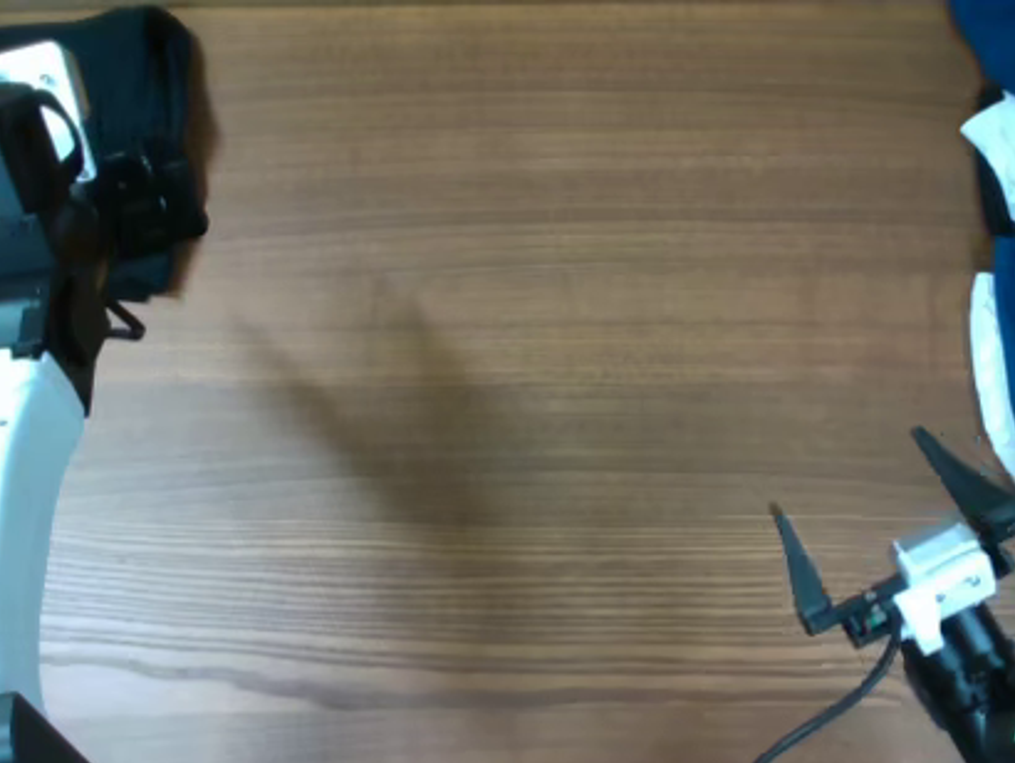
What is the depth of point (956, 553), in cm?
68.5
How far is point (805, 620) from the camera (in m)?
0.656
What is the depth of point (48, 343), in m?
0.524
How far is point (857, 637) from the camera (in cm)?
64.7
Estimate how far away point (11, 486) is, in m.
0.478
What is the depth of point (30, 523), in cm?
48.9
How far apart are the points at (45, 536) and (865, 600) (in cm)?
43.4
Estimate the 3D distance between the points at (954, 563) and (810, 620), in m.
0.103
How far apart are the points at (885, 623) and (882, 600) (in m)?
0.013
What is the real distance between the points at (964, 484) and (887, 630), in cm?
9.6
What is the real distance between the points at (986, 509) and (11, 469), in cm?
50.5
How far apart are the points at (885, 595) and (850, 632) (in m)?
0.029
